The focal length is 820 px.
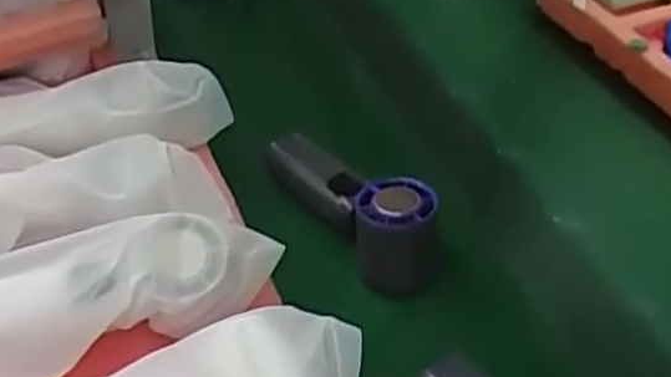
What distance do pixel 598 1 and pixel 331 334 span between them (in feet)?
1.572

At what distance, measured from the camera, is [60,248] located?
45.0cm

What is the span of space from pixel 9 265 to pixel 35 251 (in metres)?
0.015

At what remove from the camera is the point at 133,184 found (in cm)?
49.7

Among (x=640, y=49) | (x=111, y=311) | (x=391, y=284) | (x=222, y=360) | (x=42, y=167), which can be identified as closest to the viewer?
(x=222, y=360)

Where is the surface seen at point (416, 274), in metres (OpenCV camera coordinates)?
(0.055, 0.059, 0.561)

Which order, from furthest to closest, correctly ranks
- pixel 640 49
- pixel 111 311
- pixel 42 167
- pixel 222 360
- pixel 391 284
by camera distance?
pixel 640 49 → pixel 391 284 → pixel 42 167 → pixel 111 311 → pixel 222 360

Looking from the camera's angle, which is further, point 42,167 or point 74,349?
point 42,167

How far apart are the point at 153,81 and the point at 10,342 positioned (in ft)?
0.690

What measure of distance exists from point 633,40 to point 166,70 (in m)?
0.409

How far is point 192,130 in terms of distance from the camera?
554 mm

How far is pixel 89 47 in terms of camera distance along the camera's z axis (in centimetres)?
58.1

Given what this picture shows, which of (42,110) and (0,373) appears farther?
(42,110)

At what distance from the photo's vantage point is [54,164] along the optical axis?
509mm

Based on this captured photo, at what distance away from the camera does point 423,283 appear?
22.23 inches

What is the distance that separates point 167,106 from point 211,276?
0.147 metres

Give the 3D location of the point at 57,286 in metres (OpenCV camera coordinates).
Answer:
(-0.153, 0.054, 0.445)

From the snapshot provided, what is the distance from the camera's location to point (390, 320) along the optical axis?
0.582 metres

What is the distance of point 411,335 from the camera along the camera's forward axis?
1.947ft

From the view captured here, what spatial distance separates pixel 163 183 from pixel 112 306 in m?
0.093

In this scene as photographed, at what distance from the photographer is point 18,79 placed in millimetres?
572

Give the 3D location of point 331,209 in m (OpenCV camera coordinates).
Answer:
(-0.003, 0.015, 0.573)

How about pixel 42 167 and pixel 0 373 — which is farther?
pixel 42 167
